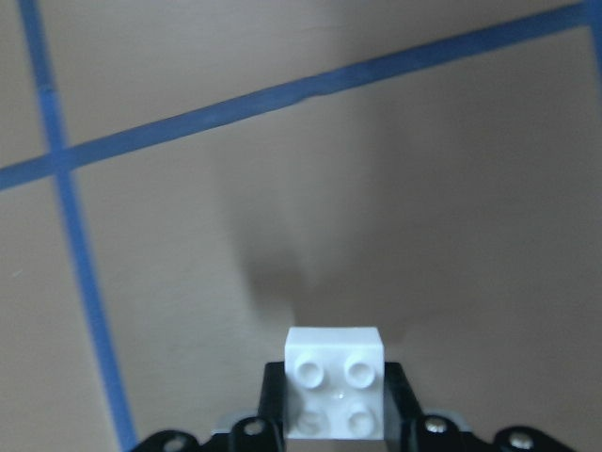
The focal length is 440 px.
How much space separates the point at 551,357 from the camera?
19.0 cm

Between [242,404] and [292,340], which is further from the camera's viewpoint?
[242,404]

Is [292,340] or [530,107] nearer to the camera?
[292,340]

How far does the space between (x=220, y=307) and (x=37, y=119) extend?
12.5 cm

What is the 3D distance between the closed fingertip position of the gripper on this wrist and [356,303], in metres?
0.04

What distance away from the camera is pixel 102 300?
20.7cm

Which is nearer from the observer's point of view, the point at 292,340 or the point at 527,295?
the point at 292,340

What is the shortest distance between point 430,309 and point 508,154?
7.5 cm

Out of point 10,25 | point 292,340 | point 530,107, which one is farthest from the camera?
point 10,25

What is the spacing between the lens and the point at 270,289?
0.20 meters

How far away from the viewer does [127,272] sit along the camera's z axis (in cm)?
20.5

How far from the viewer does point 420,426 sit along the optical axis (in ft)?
0.36

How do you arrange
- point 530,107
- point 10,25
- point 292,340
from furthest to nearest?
point 10,25 > point 530,107 > point 292,340

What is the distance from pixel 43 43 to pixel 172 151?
81mm

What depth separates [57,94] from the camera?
20.5 centimetres

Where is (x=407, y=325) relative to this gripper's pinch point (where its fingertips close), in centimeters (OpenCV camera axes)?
(3.4, -1.4, 3.4)

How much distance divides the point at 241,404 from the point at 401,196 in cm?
12.1

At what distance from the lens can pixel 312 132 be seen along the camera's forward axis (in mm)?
193

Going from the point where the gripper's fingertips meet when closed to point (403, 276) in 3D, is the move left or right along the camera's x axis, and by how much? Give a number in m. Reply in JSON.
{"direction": "right", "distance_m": 0.032}

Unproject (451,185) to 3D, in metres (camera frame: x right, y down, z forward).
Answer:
(0.064, -0.019, 0.189)

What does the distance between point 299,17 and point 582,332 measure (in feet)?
0.60

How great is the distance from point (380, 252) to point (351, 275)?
1.6 centimetres

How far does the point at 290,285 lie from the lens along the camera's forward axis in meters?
0.20

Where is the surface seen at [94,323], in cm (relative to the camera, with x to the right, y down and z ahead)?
(-10.0, 4.6, 20.8)

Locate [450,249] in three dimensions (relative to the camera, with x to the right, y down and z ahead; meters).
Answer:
(0.064, 0.009, 0.191)

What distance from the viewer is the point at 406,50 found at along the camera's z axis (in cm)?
18.8

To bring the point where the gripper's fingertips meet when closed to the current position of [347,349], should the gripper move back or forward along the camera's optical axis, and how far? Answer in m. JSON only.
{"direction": "back", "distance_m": 0.018}
